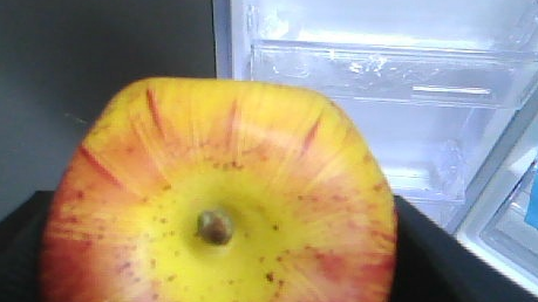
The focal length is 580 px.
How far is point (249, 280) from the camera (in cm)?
9.2
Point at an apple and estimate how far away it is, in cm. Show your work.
Position in the image: (220, 232)
Edge pixels: (45, 232), (395, 236)
Span in pixels = √((395 − 45)² + (236 − 232)²) = 350 px
Actual span ≈ 5.6 cm
Distance from the camera = focal length × actual span / span in pixels = 580 × 5.6 / 350 = 9.3 cm
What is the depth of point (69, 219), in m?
0.091
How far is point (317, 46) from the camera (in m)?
0.561
